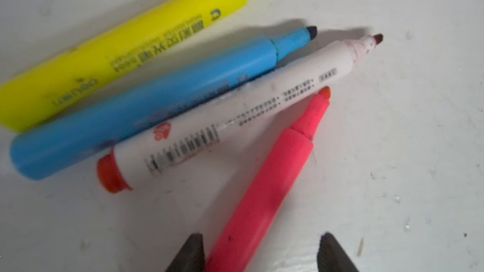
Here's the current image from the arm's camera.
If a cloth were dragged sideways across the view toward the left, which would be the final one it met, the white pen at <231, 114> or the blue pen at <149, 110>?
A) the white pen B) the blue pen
B) the blue pen
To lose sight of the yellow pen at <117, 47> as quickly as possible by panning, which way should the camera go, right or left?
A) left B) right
B) right
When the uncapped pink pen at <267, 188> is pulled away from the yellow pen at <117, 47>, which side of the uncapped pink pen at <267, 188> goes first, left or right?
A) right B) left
A) right
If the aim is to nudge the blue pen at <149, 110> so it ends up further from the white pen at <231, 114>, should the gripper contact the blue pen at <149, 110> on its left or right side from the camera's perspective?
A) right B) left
A) right
